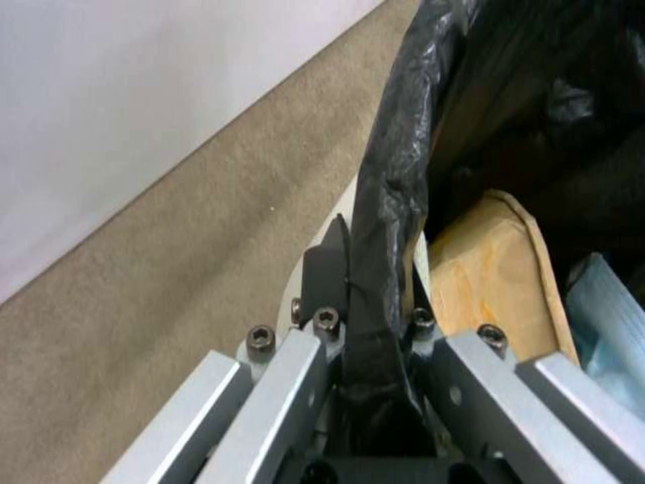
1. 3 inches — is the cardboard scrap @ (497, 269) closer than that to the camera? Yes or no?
No
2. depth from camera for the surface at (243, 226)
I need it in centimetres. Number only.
50.7
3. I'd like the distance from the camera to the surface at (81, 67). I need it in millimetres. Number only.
317
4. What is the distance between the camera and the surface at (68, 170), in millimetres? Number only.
364
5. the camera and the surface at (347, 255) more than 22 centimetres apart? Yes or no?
No
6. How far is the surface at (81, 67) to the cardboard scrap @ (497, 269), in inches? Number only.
15.1
